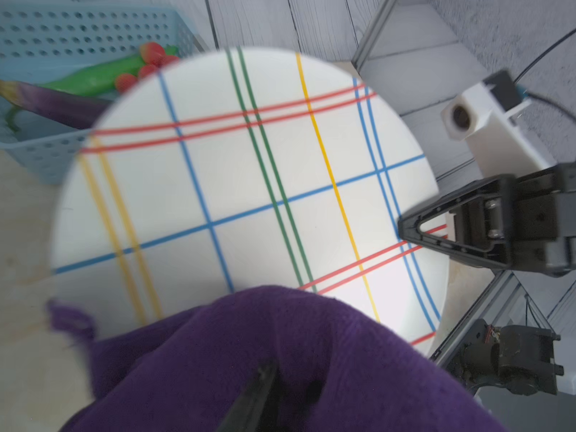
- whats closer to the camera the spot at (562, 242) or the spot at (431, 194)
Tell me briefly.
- The spot at (562, 242), I think.
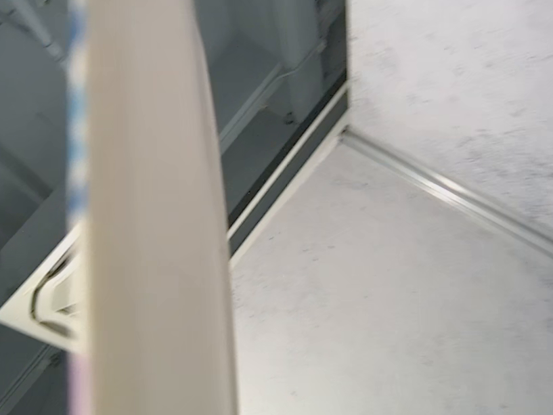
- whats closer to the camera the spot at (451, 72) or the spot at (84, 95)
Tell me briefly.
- The spot at (84, 95), I think.
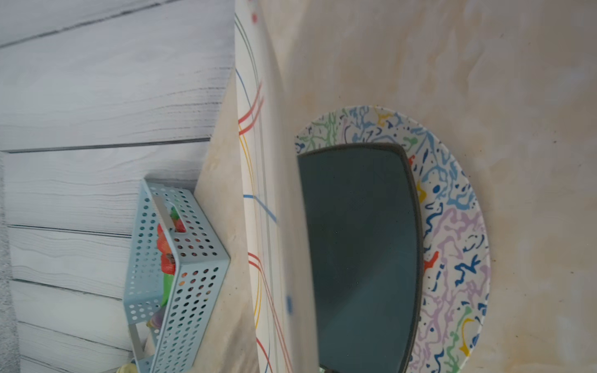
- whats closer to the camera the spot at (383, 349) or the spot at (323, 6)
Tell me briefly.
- The spot at (383, 349), I think.
